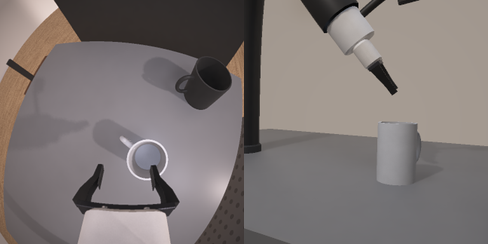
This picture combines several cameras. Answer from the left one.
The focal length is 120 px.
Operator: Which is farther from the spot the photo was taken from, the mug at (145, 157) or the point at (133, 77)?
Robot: The point at (133, 77).
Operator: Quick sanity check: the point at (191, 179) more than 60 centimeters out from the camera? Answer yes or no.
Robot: No.
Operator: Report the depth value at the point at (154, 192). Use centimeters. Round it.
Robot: 26 centimeters.
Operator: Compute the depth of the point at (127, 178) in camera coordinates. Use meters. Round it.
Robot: 0.28 meters.
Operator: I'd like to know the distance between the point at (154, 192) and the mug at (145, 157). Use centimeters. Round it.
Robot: 9 centimeters.
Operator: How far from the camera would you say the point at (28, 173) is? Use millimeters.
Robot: 353 millimeters.
